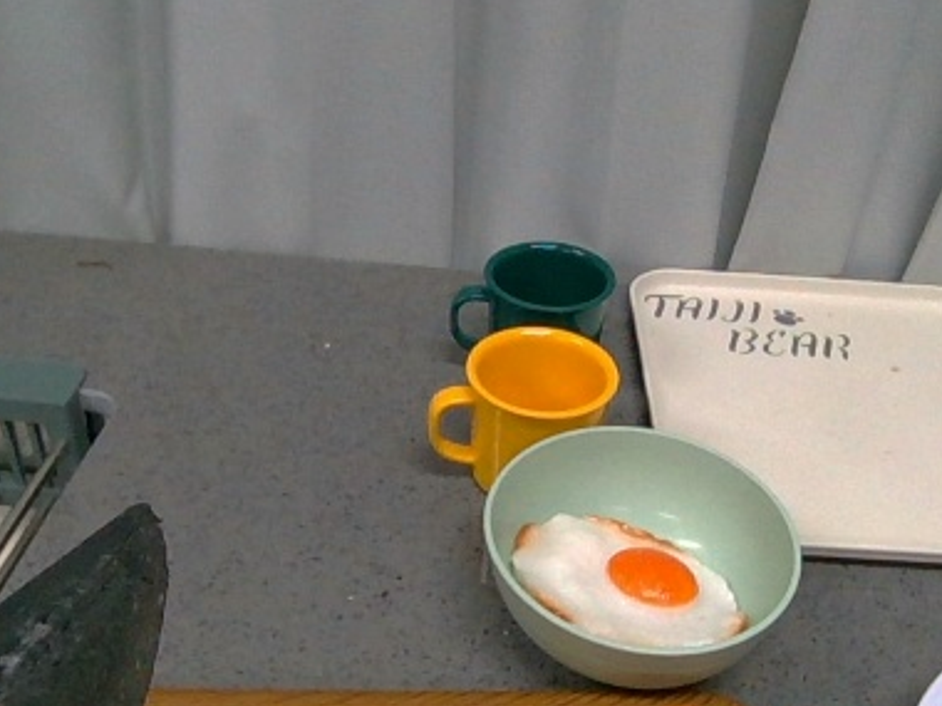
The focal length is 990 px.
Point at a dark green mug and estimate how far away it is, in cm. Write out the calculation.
Position in the image: (544, 283)
Opposite edges: (455, 298), (613, 286)
Size in the image = √((613 - 455)² + (298 - 286)²) = 158 px
Real size ≈ 9.3 cm
Depth = focal length · real size / size in the image = 990 · 9.3 / 158 = 58.3 cm
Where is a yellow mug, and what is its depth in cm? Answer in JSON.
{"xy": [544, 382], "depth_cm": 52.2}
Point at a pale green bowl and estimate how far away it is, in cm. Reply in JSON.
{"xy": [655, 481], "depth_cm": 47.1}
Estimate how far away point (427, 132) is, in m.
0.660
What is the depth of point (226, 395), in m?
0.582
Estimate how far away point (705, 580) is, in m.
0.445
